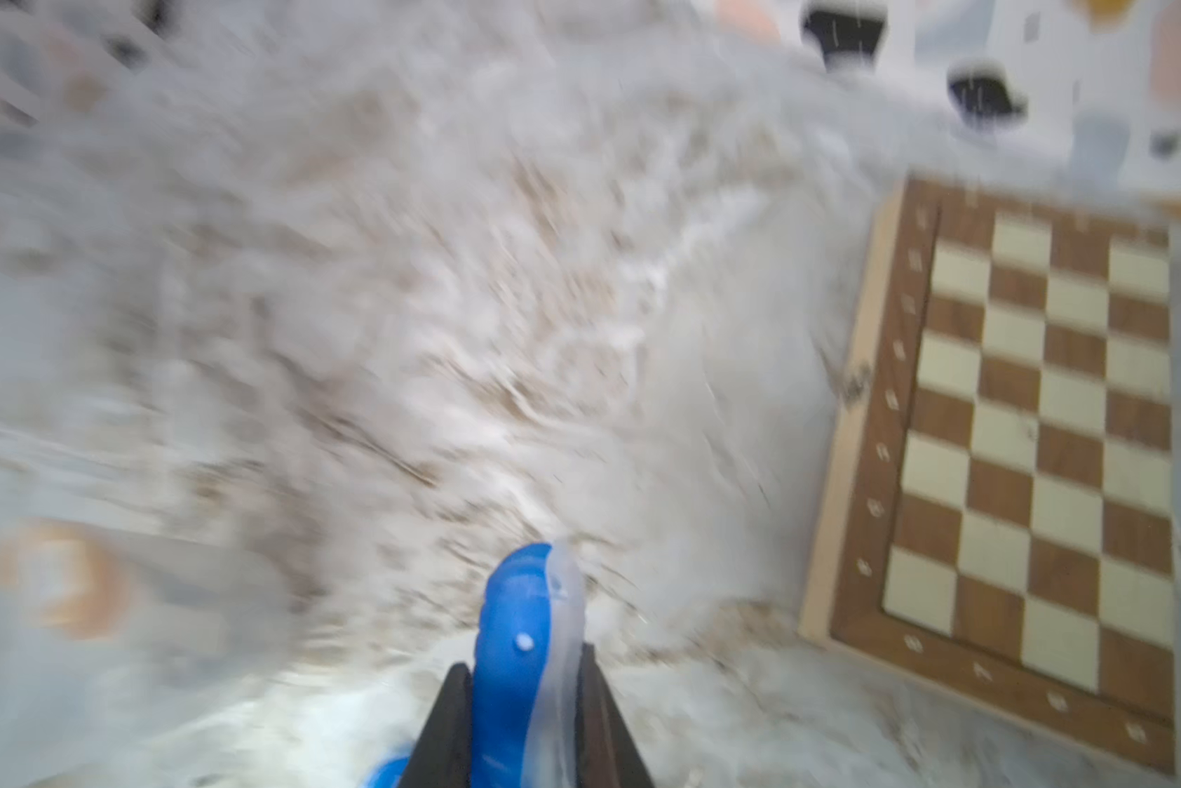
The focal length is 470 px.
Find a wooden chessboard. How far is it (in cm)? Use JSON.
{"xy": [994, 571], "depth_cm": 19.6}
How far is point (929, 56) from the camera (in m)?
0.310
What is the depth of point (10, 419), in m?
0.308
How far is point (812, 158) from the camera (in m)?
0.306
